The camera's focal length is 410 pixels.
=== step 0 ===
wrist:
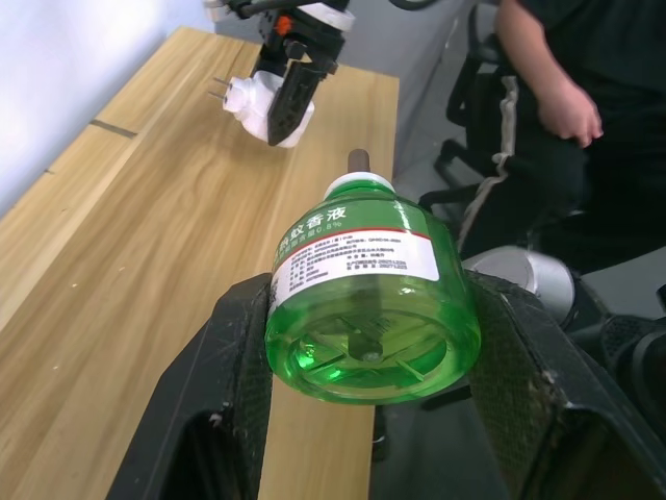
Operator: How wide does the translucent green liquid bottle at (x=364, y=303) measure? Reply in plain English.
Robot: Just about 4.8 cm.
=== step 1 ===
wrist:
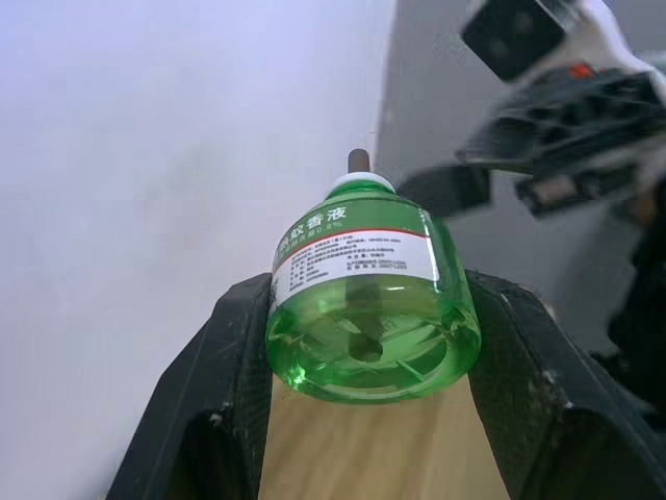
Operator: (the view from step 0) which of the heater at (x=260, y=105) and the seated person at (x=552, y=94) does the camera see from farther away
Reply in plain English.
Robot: It would be the seated person.
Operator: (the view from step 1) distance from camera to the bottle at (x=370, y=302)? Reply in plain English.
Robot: Maybe 6.9 cm.
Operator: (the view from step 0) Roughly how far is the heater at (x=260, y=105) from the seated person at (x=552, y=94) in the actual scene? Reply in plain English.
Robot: I get 74.0 cm.
